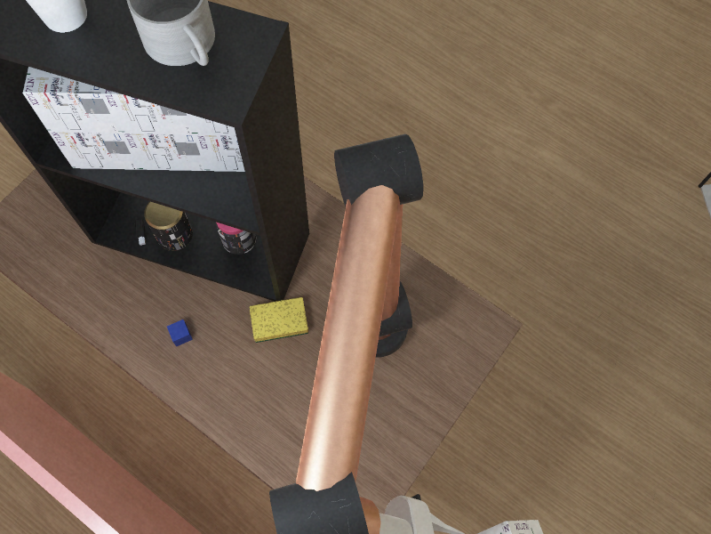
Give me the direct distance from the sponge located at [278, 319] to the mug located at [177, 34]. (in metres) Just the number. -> 0.69
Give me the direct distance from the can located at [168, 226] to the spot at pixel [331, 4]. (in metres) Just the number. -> 1.60
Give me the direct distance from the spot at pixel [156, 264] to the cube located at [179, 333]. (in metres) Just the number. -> 0.17
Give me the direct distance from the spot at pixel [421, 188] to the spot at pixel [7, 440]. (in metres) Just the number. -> 0.72
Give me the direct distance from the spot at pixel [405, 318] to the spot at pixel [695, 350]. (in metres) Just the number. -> 1.30
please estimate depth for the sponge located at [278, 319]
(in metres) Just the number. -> 1.45
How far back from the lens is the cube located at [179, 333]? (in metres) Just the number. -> 1.43
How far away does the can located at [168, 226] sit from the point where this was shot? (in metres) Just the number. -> 1.42
